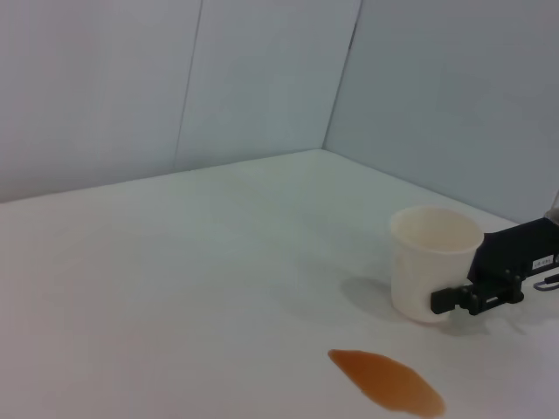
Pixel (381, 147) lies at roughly 0.910 meters from the camera.
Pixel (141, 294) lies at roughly 0.383 meters from the camera.
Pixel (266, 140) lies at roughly 0.800 meters from the camera.
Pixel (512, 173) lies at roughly 0.810 meters from the camera.
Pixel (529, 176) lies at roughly 0.799 meters from the camera.
